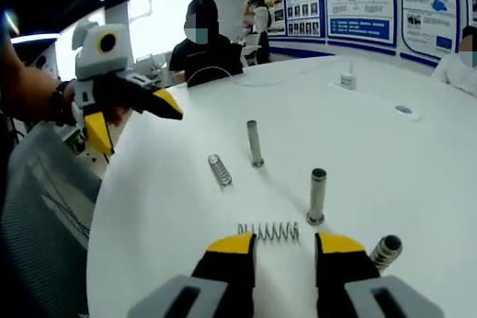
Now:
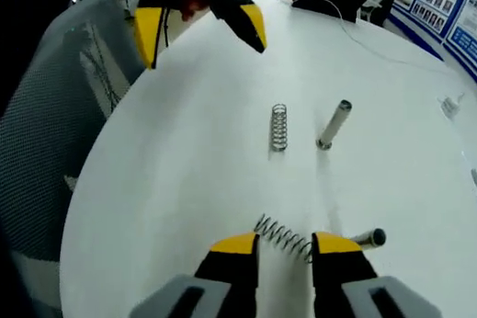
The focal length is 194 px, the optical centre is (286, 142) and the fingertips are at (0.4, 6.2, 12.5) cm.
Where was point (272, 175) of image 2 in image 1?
[231, 202]
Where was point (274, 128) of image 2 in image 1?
[217, 173]
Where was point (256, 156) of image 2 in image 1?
[214, 195]
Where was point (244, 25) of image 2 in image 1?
[162, 106]
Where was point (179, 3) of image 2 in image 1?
[110, 106]
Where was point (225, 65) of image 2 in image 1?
[161, 147]
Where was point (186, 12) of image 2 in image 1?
[116, 118]
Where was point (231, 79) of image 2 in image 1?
[169, 155]
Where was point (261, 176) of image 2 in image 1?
[223, 206]
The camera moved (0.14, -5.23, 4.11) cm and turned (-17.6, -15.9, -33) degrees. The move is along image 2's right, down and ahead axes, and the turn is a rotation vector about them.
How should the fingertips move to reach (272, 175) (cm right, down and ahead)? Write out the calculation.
Same point in image 1: (231, 202)
Lens distortion: small
Corrected for the turn = (231, 202) rotated by (17.6, 15.9, 33) degrees = (279, 120)
Parallax in y = 120 − 175 = -55 px
Pixels from centre = 120 − 142 = -22 px
Depth = (focal length × move down − pixels from centre × move ahead) ÷ parallax = (194 × (-5.23) − (-22) × 4.11) ÷ (-55) = (-1014.62 − (-90.42)) ÷ (-55) = -924.2 ÷ (-55) = 16.8 cm
Right of the camera = (x − centre x) × depth ÷ focal length = (272 − 286) × 16.8 ÷ 194 = -1.2 cm
Down from the camera = (y − centre y) × depth ÷ focal length = (175 − 142) × 16.8 ÷ 194 = 2.9 cm
Offset = (right, down, depth) − fingertips = (-1.2, 2.9, 16.8) − (0.4, 6.2, 12.5) = (-1.6, -3.3, 4.3) cm
Between the fingers? no
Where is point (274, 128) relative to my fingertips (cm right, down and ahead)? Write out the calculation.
Same point in image 1: (217, 173)
Lens distortion: small
Corrected for the turn = (217, 173) rotated by (17.6, 15.9, 33) degrees = (281, 89)
Parallax in y = 89 − 128 = -39 px
Pixels from centre = 89 − 142 = -53 px
Depth = (focal length × move down − pixels from centre × move ahead) ÷ parallax = (194 × (-5.23) − (-53) × 4.11) ÷ (-39) = (-1014.62 − (-217.83)) ÷ (-39) = -796.79 ÷ (-39) = 20.4 cm
Right of the camera = (x − centre x) × depth ÷ focal length = (274 − 286) × 20.4 ÷ 194 = -1.3 cm
Down from the camera = (y − centre y) × depth ÷ focal length = (128 − 142) × 20.4 ÷ 194 = -1.5 cm
Offset = (right, down, depth) − fingertips = (-1.3, -1.5, 20.4) − (0.4, 6.2, 12.5) = (-1.7, -7.7, 7.9) cm
Between the fingers? no
